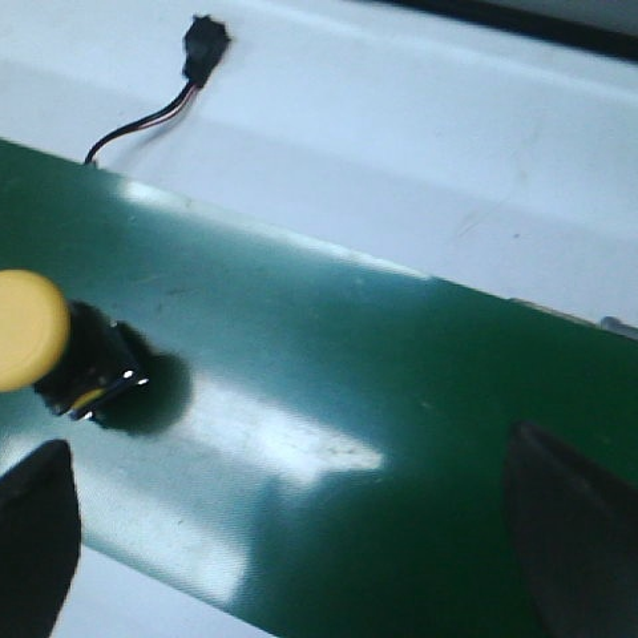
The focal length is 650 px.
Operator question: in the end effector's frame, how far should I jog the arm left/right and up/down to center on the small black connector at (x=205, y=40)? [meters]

You'd move 0.049 meters to the left and 0.080 meters up.

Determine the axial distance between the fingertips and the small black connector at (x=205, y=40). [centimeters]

30.2 centimeters in the pointing direction.

